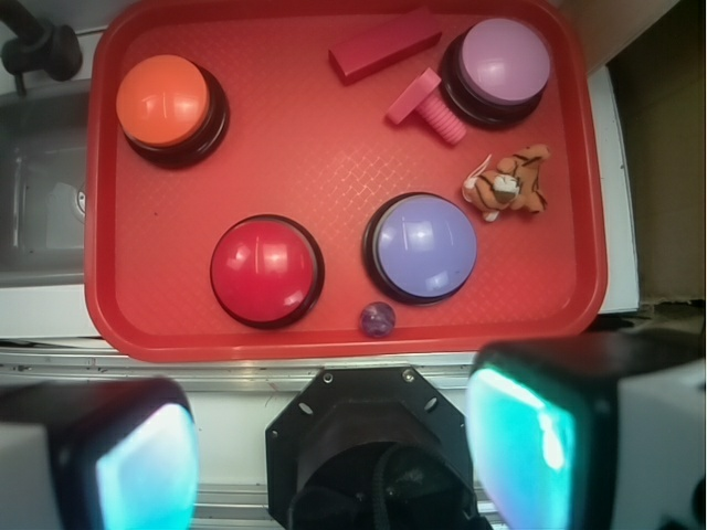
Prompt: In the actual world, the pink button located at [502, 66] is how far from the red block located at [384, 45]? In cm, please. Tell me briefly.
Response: Just about 9.4 cm.

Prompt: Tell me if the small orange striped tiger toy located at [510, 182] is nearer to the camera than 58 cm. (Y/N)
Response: Y.

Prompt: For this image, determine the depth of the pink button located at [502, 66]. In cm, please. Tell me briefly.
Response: Close to 26.5 cm.

